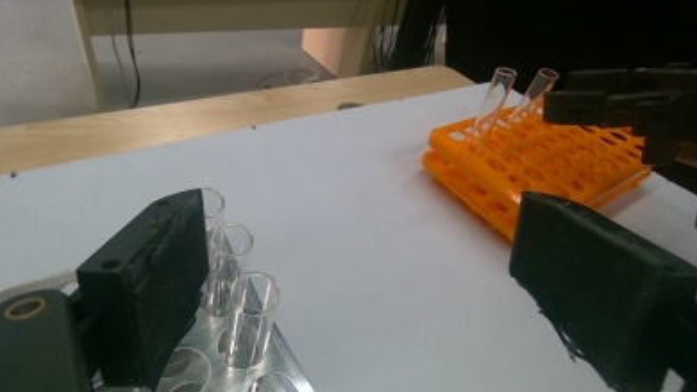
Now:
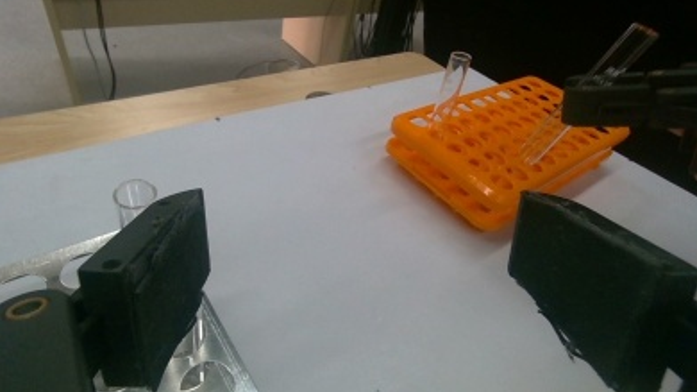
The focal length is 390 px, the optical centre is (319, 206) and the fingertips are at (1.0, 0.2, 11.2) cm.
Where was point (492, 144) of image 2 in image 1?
[531, 160]
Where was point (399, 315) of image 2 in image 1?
[439, 331]
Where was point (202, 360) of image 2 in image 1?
[267, 372]
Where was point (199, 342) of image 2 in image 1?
[262, 354]
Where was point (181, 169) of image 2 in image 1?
[221, 176]
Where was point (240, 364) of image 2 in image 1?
[303, 376]
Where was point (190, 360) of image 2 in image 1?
[256, 372]
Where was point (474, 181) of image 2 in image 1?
[514, 197]
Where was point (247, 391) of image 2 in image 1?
out of view
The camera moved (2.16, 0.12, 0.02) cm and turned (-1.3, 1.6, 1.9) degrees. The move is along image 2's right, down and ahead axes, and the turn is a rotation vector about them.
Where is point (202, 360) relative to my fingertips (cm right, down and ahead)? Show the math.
In image 1: (267, 372)
Lens distortion: small
With the camera's turn undone = (267, 372) rotated by (1.3, -1.6, -1.9) degrees = (262, 364)
Parallax in x = 262 - 202 = 60 px
Pixels from centre = 262 - 319 = -57 px
Depth = (focal length · move right - pixels from centre · move ahead) / parallax = (390 · 2.16 - (-57) · 0.02) / 60 = (842.4 - (-1.14)) / 60 = 843.54 / 60 = 14.1 cm
Right of the camera = (x - centre x) · depth / focal length = (202 - 319) · 14.1 / 390 = -4.2 cm
Down from the camera = (y - centre y) · depth / focal length = (360 - 206) · 14.1 / 390 = 5.6 cm
From the fingertips = (right, down, depth) - fingertips = (-4.2, 5.6, 14.1) - (1.0, 0.2, 11.2) = (-5.2, 5.4, 2.9) cm
Between the fingers? no
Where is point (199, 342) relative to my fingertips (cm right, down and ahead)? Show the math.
In image 1: (262, 354)
Lens distortion: small
With the camera's turn undone = (262, 354) rotated by (1.3, -1.6, -1.9) degrees = (256, 347)
Parallax in x = 256 - 199 = 57 px
Pixels from centre = 256 - 319 = -63 px
Depth = (focal length · move right - pixels from centre · move ahead) / parallax = (390 · 2.16 - (-63) · 0.02) / 57 = (842.4 - (-1.26)) / 57 = 843.66 / 57 = 14.8 cm
Right of the camera = (x - centre x) · depth / focal length = (199 - 319) · 14.8 / 390 = -4.6 cm
Down from the camera = (y - centre y) · depth / focal length = (342 - 206) · 14.8 / 390 = 5.2 cm
From the fingertips = (right, down, depth) - fingertips = (-4.6, 5.2, 14.8) - (1.0, 0.2, 11.2) = (-5.6, 5.0, 3.6) cm
Between the fingers? no
